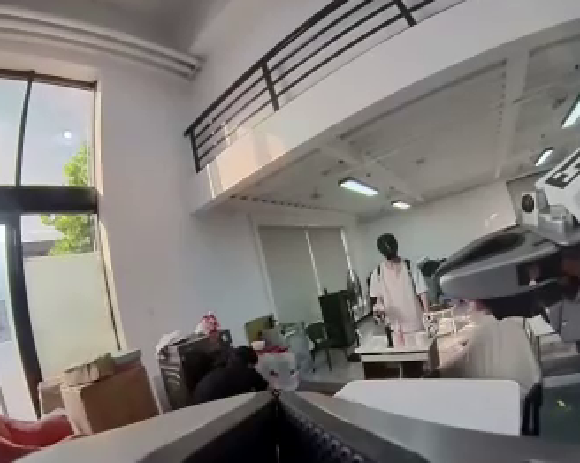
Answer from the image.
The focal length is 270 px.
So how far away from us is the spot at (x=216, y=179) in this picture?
Around 3.20 m.
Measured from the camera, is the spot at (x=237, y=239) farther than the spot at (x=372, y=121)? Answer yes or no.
yes
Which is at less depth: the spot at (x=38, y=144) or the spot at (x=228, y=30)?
Going with the spot at (x=38, y=144).
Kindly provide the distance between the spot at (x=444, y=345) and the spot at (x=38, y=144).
Best guess: 6.11 m.
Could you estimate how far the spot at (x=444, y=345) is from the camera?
The camera is 3.49 m from the spot at (x=444, y=345).
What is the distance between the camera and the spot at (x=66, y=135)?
It's 2.71 m away.
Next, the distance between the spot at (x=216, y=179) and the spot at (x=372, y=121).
1.91 m or so.
